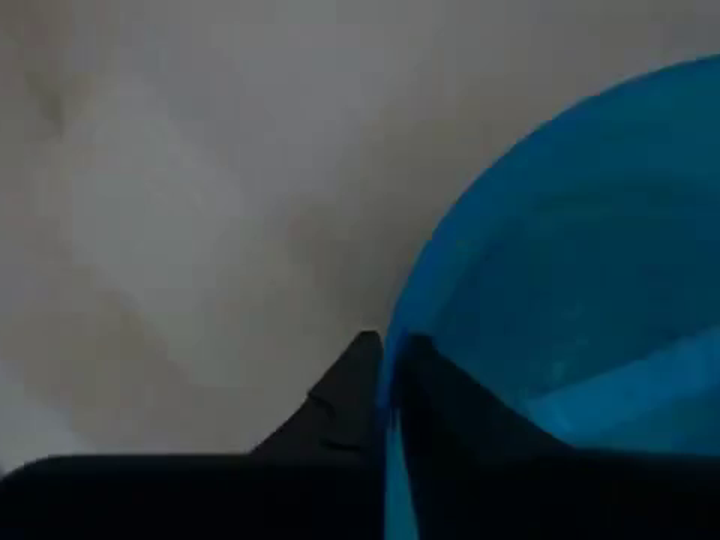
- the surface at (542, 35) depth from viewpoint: 3.9 in
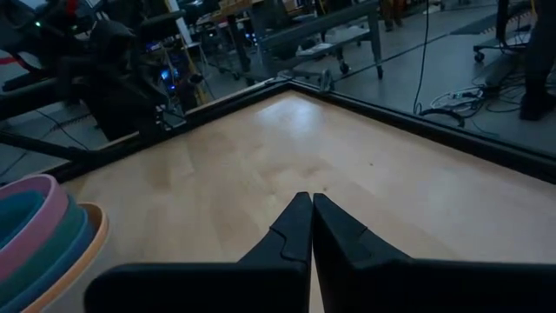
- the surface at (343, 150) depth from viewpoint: 16.3 in
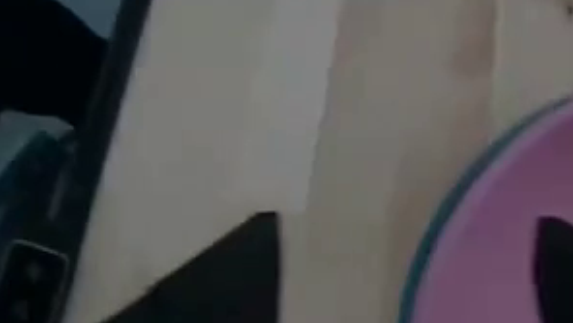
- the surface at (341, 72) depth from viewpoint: 13.4 in
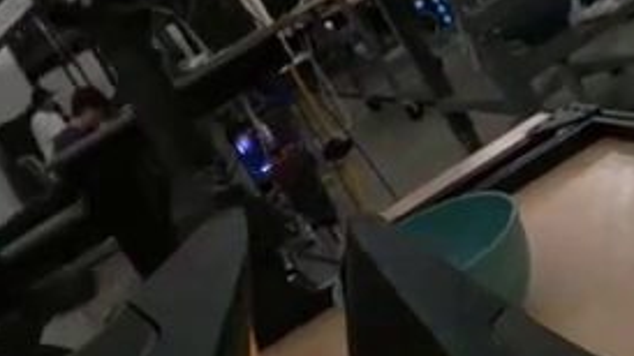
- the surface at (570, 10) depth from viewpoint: 110.0 in
